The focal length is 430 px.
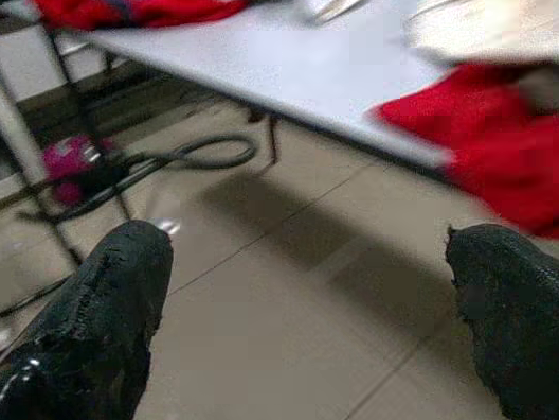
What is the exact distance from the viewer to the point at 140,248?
0.083 metres

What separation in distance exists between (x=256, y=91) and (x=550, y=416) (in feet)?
1.051

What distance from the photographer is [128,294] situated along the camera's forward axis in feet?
0.243

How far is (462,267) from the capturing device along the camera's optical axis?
0.310 ft

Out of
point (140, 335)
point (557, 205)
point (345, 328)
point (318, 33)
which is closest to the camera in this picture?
point (140, 335)

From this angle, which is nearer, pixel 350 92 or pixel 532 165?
pixel 532 165

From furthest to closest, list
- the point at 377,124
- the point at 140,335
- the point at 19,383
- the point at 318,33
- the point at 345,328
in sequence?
the point at 345,328 > the point at 318,33 > the point at 377,124 > the point at 140,335 > the point at 19,383

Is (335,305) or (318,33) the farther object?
(335,305)

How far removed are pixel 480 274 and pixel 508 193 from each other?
0.143 meters

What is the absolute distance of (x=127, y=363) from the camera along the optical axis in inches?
2.85

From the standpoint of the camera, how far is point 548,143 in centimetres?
20.8

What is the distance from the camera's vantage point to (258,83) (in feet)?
1.211

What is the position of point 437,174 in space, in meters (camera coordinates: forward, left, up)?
(0.247, -0.091, 0.020)

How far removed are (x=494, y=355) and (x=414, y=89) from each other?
0.854 ft

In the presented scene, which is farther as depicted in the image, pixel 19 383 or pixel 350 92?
pixel 350 92

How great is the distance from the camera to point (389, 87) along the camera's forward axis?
1.051 feet

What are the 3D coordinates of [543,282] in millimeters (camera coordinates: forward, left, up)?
(70, -43, -12)

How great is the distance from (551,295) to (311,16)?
48.7cm

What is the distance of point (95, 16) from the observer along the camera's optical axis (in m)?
0.596

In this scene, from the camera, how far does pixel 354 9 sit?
0.516 metres

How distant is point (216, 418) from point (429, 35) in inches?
31.43

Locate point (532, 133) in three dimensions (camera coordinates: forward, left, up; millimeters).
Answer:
(218, -129, 39)

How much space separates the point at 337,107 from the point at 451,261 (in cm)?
22.2
